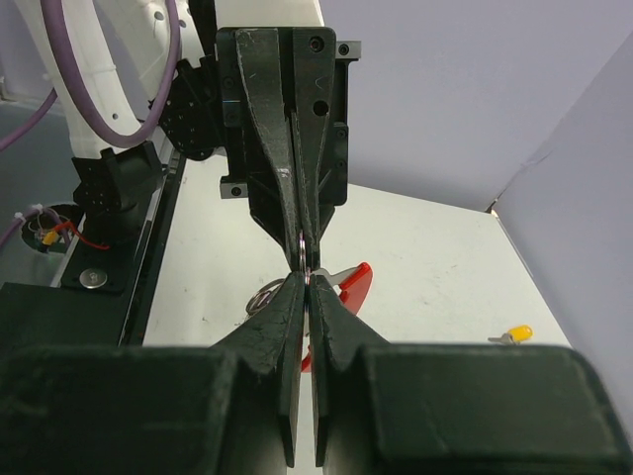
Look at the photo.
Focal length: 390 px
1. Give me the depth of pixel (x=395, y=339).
The camera's distance to pixel (x=395, y=339) comes out to 56.9 cm.
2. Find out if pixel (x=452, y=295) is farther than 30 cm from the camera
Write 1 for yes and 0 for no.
1
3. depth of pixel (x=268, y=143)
Pixel (x=268, y=143) has a depth from the camera of 18.6 cm.
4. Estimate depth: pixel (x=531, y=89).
The range from the camera to pixel (x=531, y=89) is 75.0 cm.
